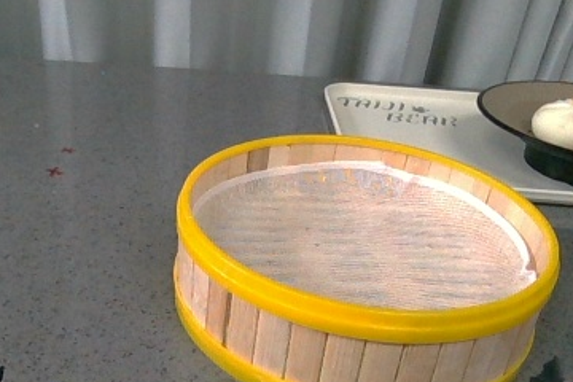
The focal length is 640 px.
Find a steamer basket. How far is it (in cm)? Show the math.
Pixel: (327, 355)
Opposite edges: (179, 243), (536, 314)
Size in the image = √((536 - 179)² + (314 - 243)²) = 364 px
Actual size ≈ 18.3 cm
Depth = focal length × actual size / size in the image = 640 × 18.3 / 364 = 32.2 cm
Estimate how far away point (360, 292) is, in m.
0.365
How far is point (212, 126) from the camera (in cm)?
66.3
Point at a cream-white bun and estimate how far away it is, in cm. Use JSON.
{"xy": [569, 124], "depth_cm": 54.2}
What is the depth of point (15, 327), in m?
0.367
